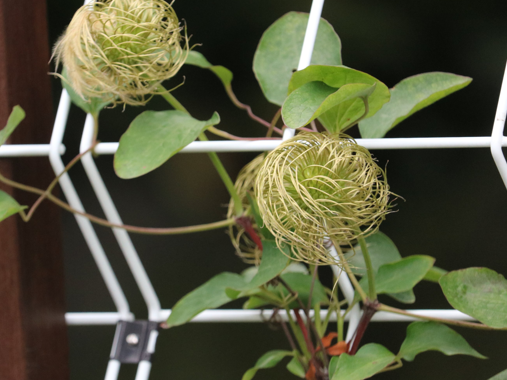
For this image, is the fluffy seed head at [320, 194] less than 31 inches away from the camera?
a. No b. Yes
b
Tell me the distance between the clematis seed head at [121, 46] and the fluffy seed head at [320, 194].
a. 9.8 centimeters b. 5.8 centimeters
a
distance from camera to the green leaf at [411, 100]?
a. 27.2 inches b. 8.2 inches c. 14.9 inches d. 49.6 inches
c
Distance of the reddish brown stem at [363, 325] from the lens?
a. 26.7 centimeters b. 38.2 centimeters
b
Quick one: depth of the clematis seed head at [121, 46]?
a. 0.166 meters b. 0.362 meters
b
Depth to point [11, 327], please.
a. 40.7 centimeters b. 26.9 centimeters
a
